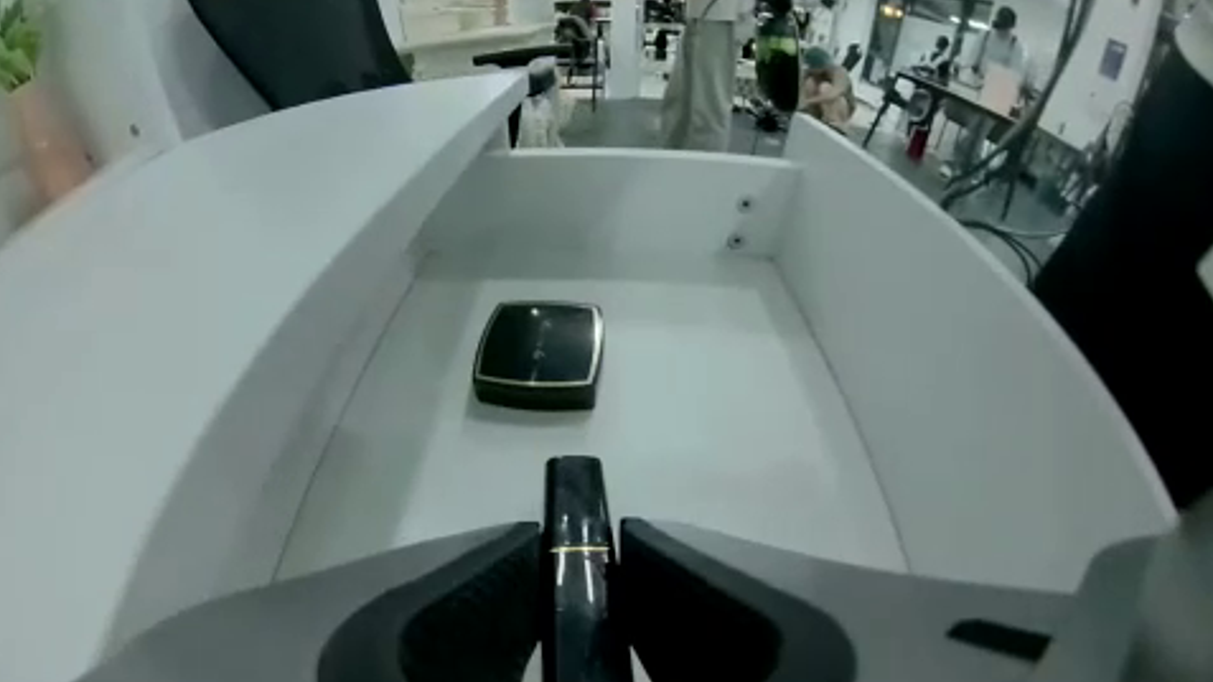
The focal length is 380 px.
Measured across, the compact comes to 7 centimetres.
The range from the camera to the compact is 20 centimetres.
Straight-line distance, the lipstick located at (581, 594) to the compact located at (537, 349): 12 centimetres.
The camera depth at the lipstick is 10 centimetres.
